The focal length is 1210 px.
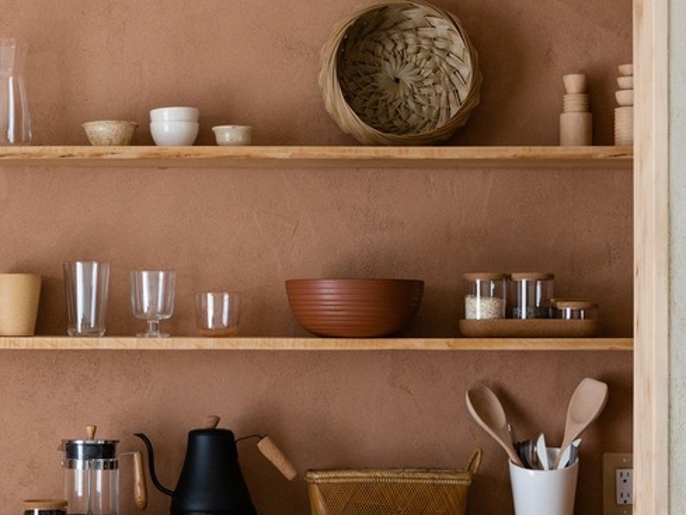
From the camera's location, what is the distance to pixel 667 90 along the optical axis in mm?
2022

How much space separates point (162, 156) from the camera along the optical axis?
2.53 m

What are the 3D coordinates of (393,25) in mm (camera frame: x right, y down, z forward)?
(113, -516, 2706)

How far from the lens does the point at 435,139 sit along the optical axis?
263cm

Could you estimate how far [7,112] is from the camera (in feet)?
8.57

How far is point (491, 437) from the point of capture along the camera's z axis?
2.72 meters

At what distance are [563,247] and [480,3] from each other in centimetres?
59

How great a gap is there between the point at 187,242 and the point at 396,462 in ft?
2.24

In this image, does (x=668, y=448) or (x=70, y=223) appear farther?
(x=70, y=223)

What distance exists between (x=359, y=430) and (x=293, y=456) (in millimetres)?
159

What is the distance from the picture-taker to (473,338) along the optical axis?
2518 millimetres

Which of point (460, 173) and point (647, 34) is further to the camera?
point (460, 173)

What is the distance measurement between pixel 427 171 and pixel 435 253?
0.19m

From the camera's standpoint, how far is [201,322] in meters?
2.58

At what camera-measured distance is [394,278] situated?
8.96 ft

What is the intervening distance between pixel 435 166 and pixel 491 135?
0.17m

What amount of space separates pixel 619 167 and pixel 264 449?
40.0 inches

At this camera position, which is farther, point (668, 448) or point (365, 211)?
point (365, 211)

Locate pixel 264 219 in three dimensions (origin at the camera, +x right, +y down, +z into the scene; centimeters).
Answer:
(-18, -9, 273)

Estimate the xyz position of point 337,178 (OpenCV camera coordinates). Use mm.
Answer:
(-12, -177, 2737)

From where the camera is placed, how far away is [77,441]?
254 cm
